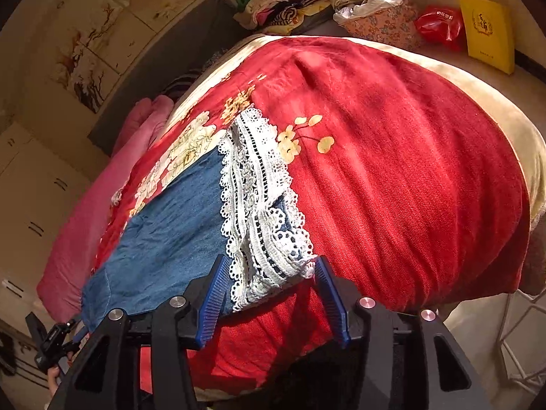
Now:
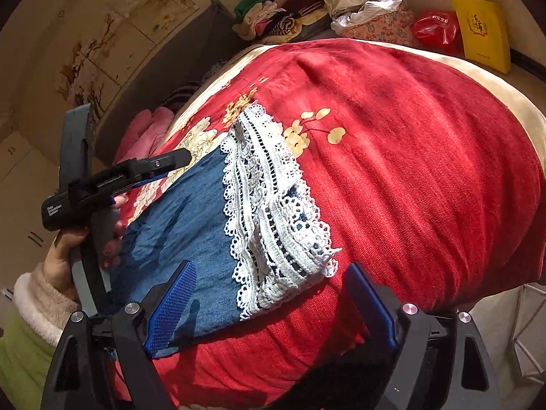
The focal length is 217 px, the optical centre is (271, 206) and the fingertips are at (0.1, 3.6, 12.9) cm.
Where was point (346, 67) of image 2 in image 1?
[341, 72]
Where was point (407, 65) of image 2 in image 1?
[402, 73]
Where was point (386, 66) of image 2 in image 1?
[380, 74]
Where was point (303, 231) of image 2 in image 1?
[283, 240]
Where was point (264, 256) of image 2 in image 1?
[252, 259]
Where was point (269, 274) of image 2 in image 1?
[255, 274]
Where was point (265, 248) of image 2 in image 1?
[252, 252]
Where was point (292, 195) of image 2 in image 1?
[279, 204]
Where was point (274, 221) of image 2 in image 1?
[261, 229]
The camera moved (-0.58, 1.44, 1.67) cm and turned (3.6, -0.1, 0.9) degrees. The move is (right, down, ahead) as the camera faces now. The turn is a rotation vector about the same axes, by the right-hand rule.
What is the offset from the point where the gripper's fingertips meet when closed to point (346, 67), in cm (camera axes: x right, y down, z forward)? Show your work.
In image 1: (341, 72)
Lens distortion: too large to triangulate
Depth by eye ≈ 19.5 cm
Right of the camera ≈ 8.4 cm
Down from the camera ≈ -15.5 cm
Offset = (right, down, depth) − fingertips = (8.4, -15.5, 19.5) − (0.1, 3.6, 12.9) = (8.3, -19.1, 6.6) cm
Between the fingers? no
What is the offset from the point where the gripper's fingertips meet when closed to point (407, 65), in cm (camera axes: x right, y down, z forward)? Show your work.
In image 1: (402, 73)
Lens distortion: too large to triangulate
Depth by eye ≈ 14.2 cm
Right of the camera ≈ 12.9 cm
Down from the camera ≈ -13.4 cm
Offset = (right, down, depth) − fingertips = (12.9, -13.4, 14.2) − (0.1, 3.6, 12.9) = (12.8, -17.0, 1.3) cm
Between the fingers? no
